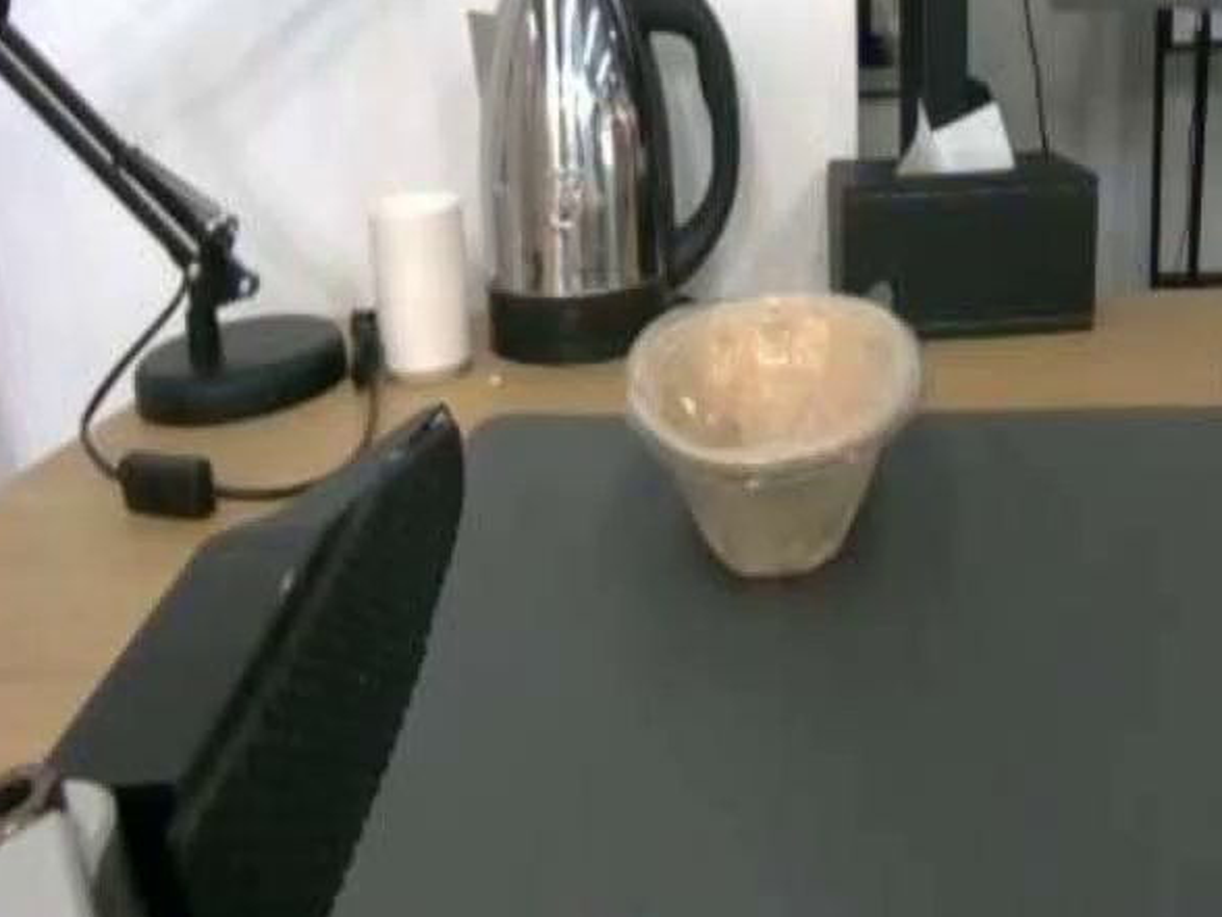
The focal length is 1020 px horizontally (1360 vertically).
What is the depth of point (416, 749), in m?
0.369
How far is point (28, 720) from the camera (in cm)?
39.4
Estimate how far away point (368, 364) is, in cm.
74.1
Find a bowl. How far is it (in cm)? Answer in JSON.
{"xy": [769, 404], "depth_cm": 57.7}
